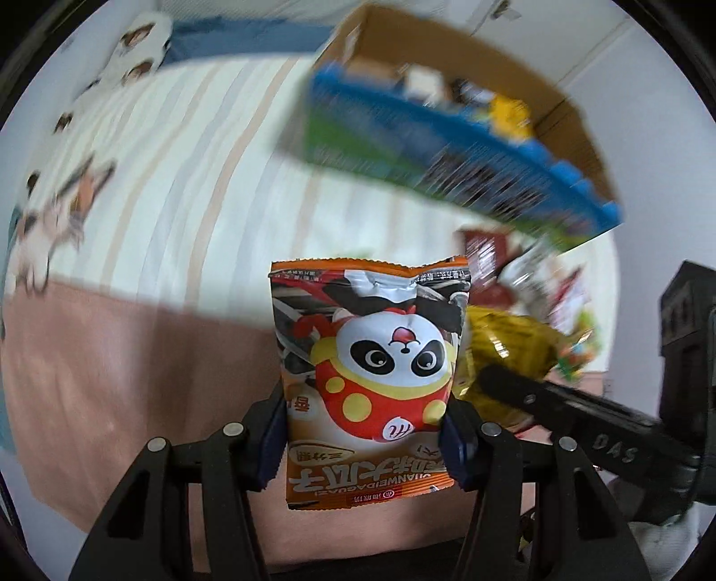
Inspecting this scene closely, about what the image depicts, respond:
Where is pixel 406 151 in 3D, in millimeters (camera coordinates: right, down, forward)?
(31, -103, 168)

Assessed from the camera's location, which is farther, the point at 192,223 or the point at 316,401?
the point at 192,223

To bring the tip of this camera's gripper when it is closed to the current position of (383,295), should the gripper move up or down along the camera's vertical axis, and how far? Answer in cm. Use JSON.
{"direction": "up", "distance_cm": 3.7}

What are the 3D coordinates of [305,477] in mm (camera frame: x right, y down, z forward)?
(-21, 67, 88)

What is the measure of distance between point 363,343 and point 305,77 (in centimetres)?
26.6

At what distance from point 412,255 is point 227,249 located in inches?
5.17

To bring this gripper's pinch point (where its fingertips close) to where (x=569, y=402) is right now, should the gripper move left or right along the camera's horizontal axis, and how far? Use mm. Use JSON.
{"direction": "right", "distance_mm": 104}

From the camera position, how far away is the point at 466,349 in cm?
15.9

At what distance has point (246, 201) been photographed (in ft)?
0.57

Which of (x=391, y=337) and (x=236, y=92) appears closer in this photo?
(x=391, y=337)

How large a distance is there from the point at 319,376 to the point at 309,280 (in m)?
0.03

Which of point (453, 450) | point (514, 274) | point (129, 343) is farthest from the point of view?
point (514, 274)

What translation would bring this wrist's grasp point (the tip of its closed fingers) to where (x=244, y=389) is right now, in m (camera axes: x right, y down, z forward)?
(-0.075, 0.023, 0.032)

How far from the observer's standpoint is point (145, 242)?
0.15 metres

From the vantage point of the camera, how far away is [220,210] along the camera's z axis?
0.17 meters

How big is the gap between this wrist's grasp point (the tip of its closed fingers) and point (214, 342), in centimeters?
10.0

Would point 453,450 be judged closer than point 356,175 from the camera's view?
Yes

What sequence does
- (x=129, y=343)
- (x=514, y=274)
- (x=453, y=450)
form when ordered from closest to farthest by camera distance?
(x=453, y=450), (x=129, y=343), (x=514, y=274)

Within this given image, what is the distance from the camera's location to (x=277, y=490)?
0.16 metres

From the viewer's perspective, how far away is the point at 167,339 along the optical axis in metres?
0.15

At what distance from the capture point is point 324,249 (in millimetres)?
184

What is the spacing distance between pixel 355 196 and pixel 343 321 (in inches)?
5.51

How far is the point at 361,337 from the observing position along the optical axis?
0.09 metres

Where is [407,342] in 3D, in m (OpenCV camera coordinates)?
(0.014, 0.013, 0.086)

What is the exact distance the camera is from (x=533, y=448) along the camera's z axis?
0.07 meters

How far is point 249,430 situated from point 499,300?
8.28 inches

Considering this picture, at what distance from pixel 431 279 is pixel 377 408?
46mm
